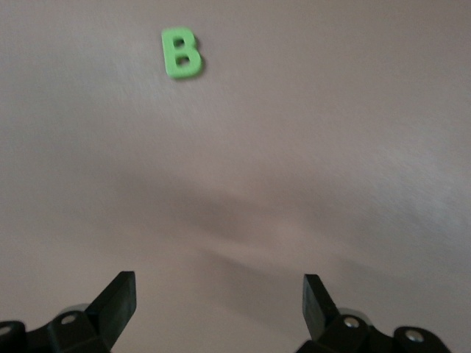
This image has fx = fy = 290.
[request] lateral offset of the small green letter from the end effector's fingertips. A rough figure will do. Write numbers in words.
[reply] Three centimetres left.
[request] what's the forward distance to the small green letter from the fingertips along the gripper's pointing direction
A rough figure will do. Write numbers in words.
[reply] Five centimetres.
[request] how far up or down should you move the gripper, in its own frame, to line up on the small green letter? A rough figure will do. Write numbers in words.
[reply] Fourteen centimetres up.
